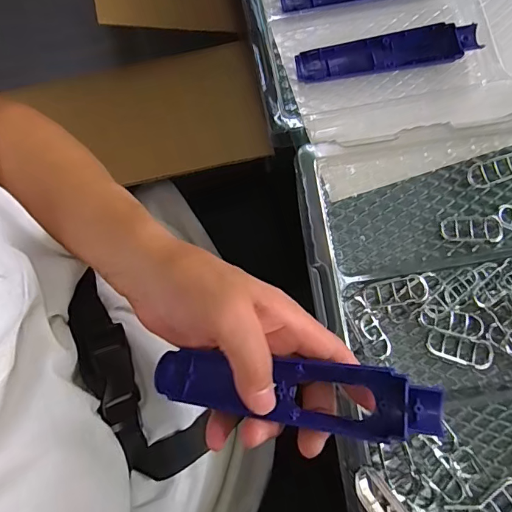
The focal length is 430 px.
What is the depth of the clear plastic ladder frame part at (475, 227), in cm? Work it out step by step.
Opposite edges: (439, 230), (503, 229)
True span ≈ 5.6 cm
Span in pixels = √((503 - 439)² + (230 - 229)²) = 64 px
Distance = focal length × true span / span in pixels = 430 × 5.6 / 64 = 37.6 cm
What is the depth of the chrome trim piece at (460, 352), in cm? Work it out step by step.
Opposite edges: (425, 343), (494, 358)
True span ≈ 5.7 cm
Span in pixels = √((494 - 425)² + (358 - 343)²) = 71 px
Distance = focal length × true span / span in pixels = 430 × 5.7 / 71 = 34.5 cm
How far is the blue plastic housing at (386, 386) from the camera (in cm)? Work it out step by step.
Opposite edges: (153, 379), (443, 413)
True span ≈ 17.9 cm
Span in pixels = √((443 - 153)² + (413 - 379)²) = 292 px
Distance = focal length × true span / span in pixels = 430 × 17.9 / 292 = 26.4 cm
